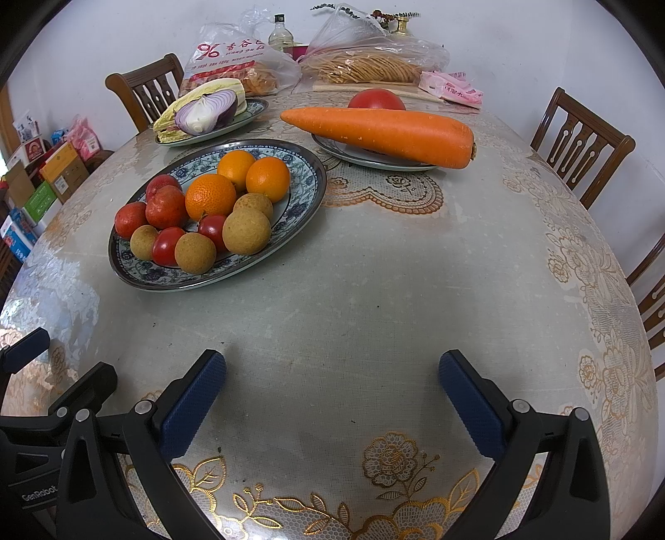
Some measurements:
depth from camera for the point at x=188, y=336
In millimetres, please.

120 millimetres

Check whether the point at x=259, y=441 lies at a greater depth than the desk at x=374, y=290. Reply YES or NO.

NO

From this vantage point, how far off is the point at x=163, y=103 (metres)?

0.595 metres

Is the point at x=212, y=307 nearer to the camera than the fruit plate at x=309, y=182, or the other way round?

the point at x=212, y=307

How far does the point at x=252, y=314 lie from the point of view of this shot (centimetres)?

12.9 centimetres

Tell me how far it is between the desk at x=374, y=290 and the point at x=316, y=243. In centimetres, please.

4.8 centimetres

